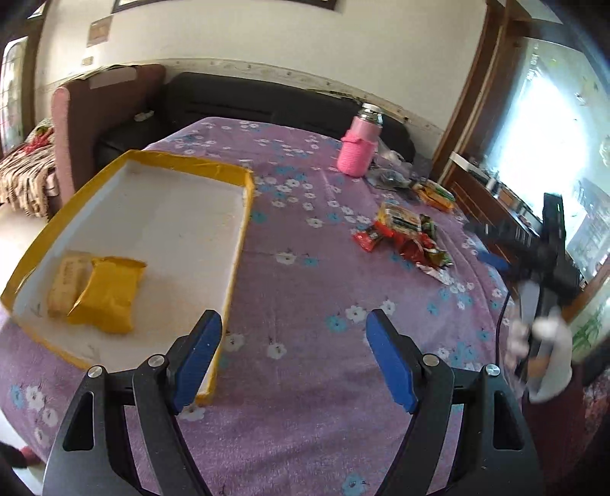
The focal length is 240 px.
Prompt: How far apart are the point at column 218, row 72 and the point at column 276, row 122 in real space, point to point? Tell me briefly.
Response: That's roughly 0.7m.

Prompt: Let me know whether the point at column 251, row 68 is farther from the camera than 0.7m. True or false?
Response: true

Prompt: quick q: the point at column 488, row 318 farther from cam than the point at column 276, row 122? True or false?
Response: false

